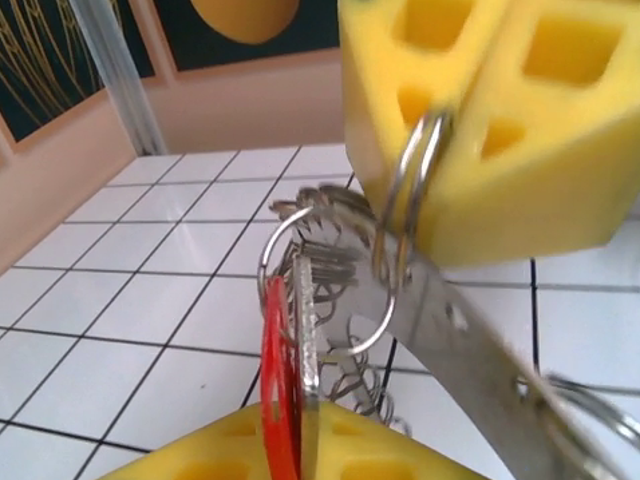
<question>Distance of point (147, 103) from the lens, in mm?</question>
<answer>The camera is 893 mm from point (147, 103).</answer>
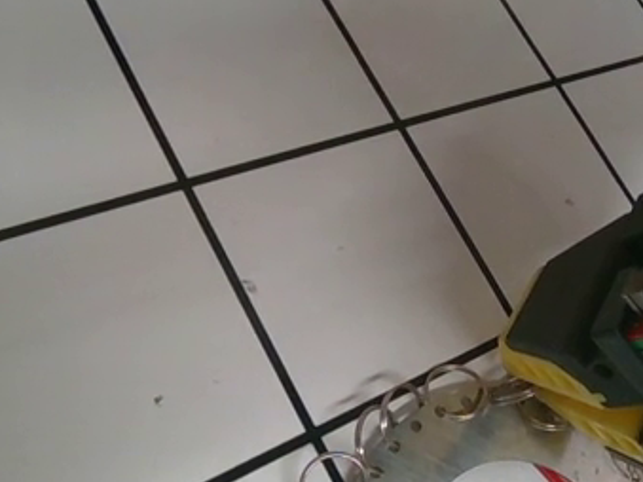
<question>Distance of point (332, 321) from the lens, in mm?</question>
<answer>The camera is 269 mm from point (332, 321).</answer>
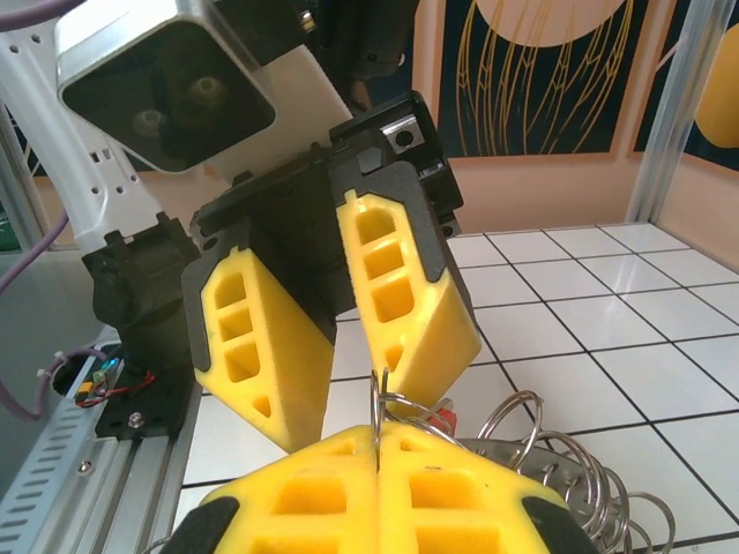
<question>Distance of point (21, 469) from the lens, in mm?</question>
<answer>The camera is 363 mm from point (21, 469).</answer>
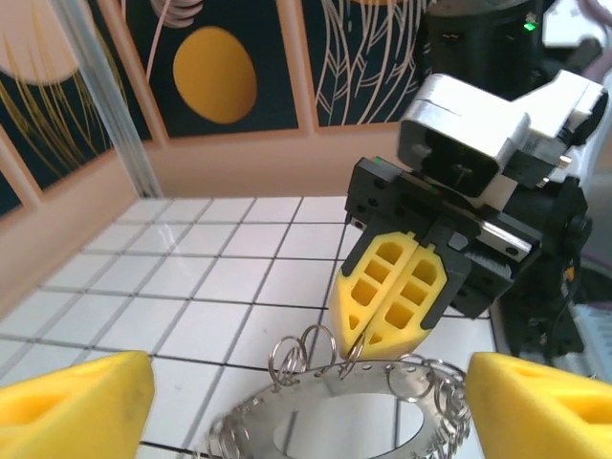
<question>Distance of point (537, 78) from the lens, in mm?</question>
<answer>The camera is 220 mm from point (537, 78).</answer>
